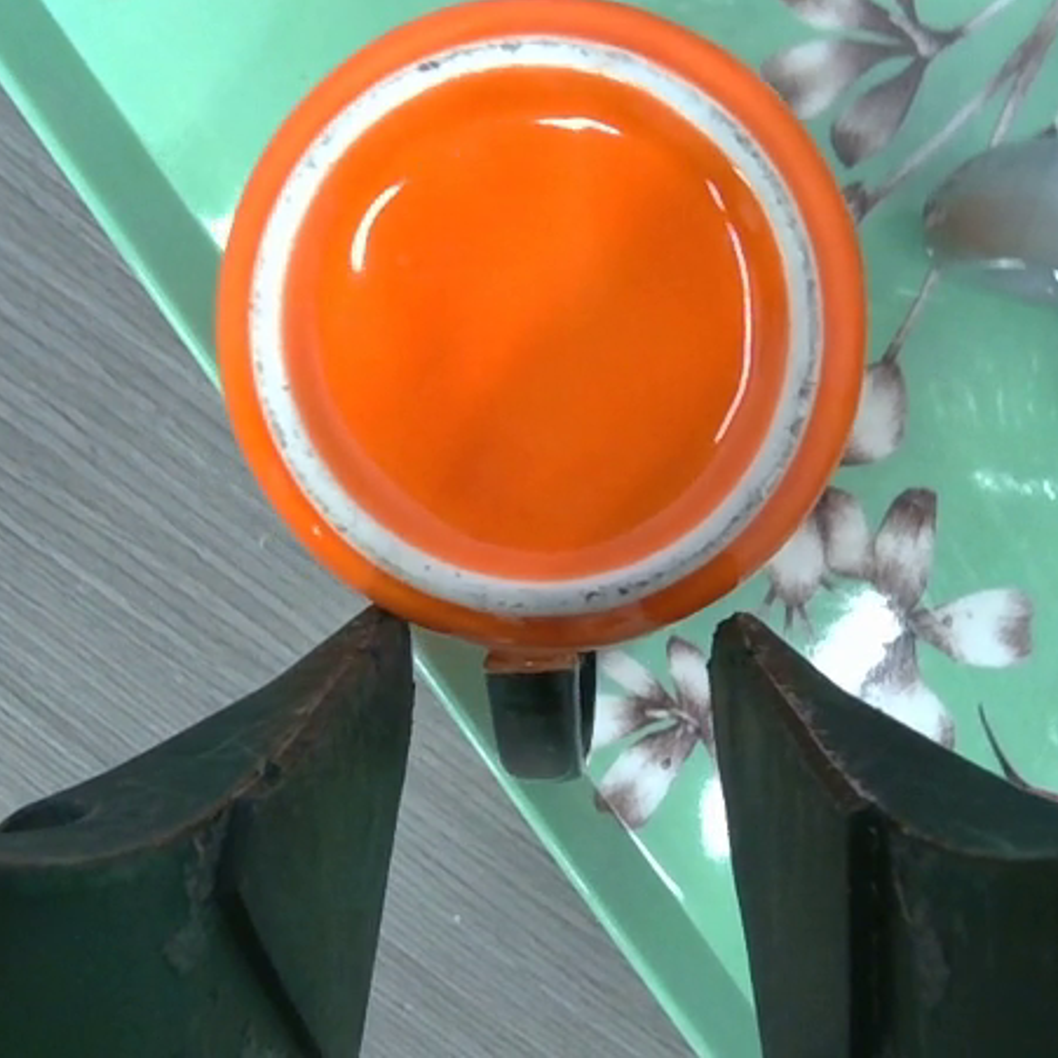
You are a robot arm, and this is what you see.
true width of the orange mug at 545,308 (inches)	3.2
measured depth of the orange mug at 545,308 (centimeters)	13.5
